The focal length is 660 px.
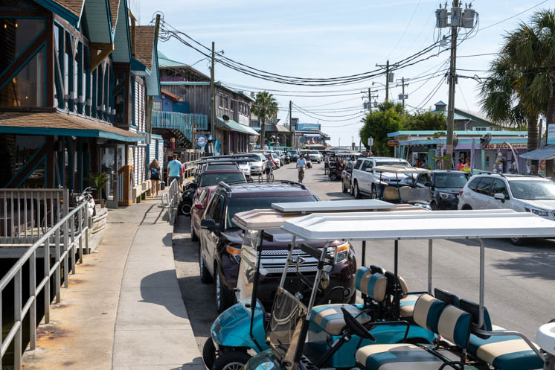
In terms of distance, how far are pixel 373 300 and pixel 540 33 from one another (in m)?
26.0

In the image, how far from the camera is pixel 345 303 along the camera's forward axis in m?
7.77

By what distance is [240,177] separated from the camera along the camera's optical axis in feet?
72.0

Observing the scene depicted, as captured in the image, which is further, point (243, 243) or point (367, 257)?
point (367, 257)

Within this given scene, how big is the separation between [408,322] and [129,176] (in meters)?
22.3

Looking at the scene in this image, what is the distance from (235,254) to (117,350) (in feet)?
7.71

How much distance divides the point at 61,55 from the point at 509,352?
16.4 m

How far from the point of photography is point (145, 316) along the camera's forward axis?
31.7 ft

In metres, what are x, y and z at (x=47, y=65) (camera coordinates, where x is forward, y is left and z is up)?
(17.38, 6.00, 3.13)

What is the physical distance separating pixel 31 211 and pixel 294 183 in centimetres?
517

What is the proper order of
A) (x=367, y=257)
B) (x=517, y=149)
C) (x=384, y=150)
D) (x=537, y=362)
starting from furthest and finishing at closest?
(x=384, y=150), (x=517, y=149), (x=367, y=257), (x=537, y=362)

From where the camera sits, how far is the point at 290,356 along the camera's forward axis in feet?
17.0

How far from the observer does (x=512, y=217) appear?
5216 millimetres

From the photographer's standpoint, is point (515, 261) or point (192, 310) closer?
point (192, 310)

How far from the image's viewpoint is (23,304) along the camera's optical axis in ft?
48.6

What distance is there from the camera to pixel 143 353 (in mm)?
7890

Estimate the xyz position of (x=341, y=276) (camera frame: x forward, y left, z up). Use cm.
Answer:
(912, -88, -125)

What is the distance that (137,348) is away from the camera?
26.5 ft

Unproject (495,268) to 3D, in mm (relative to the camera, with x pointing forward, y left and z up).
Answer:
(13982, -4600, -1761)

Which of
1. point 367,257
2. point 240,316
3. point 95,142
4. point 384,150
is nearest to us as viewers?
point 240,316

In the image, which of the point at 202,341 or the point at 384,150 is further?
the point at 384,150

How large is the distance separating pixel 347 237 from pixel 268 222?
76.8 inches

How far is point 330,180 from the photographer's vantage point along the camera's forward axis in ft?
163
